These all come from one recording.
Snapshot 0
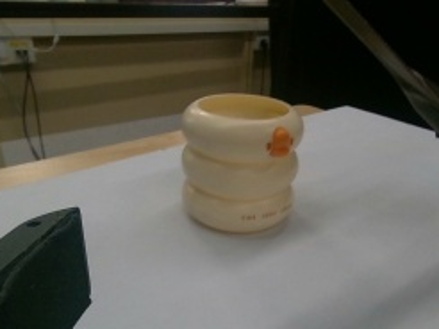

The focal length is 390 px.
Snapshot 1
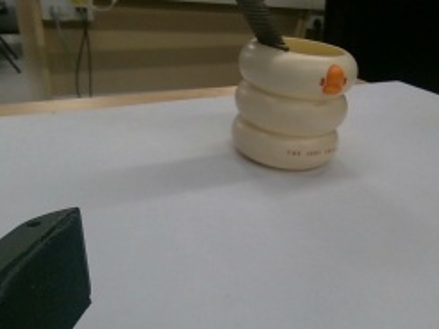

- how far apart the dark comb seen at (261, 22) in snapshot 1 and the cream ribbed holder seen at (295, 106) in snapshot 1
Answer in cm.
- 7.0 centimetres
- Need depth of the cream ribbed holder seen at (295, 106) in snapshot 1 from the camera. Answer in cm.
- 31.9 centimetres
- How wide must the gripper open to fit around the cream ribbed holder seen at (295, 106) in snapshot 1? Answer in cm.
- 9.7 centimetres
